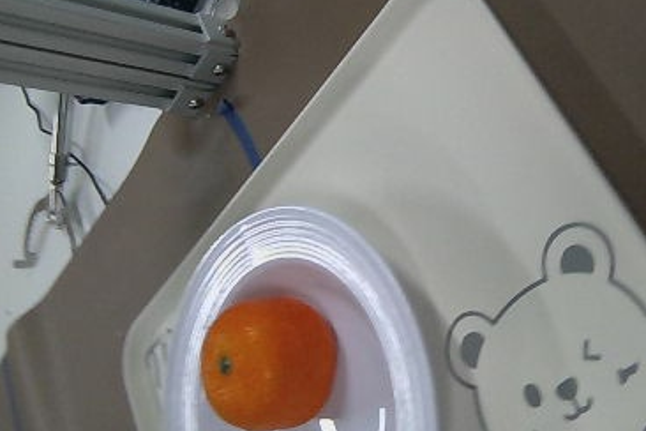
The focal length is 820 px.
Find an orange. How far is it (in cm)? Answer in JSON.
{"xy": [267, 347], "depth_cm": 41.7}
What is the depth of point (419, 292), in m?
0.414
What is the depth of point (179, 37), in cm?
50.6
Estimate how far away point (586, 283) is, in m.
0.348
